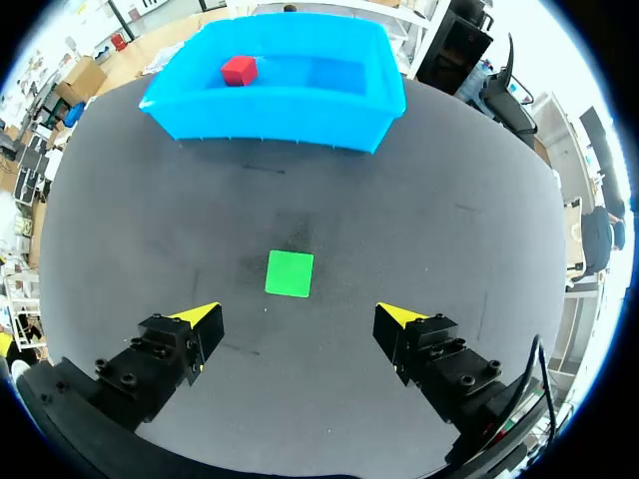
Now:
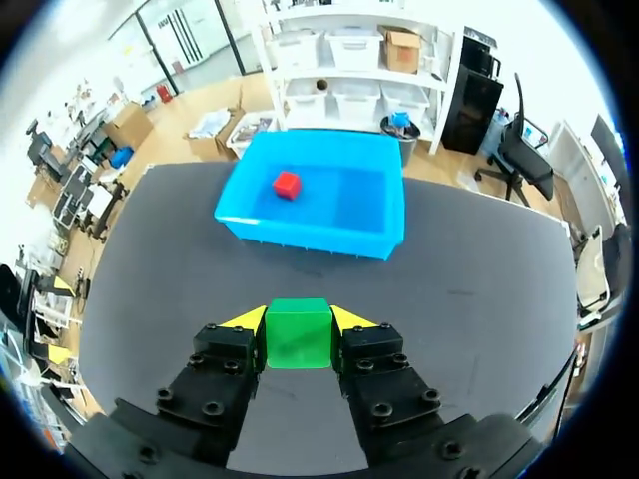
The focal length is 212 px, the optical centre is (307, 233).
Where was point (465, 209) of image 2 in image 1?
[461, 118]
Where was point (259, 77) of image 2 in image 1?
[221, 11]
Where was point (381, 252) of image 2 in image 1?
[368, 141]
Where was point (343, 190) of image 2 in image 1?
[312, 76]
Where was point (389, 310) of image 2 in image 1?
[382, 220]
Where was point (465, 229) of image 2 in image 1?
[463, 137]
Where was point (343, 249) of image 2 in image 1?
[314, 134]
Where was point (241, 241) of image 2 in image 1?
[177, 143]
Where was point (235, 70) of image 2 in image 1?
[196, 8]
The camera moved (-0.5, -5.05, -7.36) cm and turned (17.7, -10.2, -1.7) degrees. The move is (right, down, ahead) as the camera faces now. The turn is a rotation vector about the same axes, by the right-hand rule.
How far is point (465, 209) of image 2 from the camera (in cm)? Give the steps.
Same point in image 1: (461, 118)
Lens distortion: too large to triangulate
Estimated depth: about 27.0 cm
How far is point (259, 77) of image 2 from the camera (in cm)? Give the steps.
Same point in image 1: (221, 11)
Lens distortion: too large to triangulate
Estimated depth: about 223.3 cm
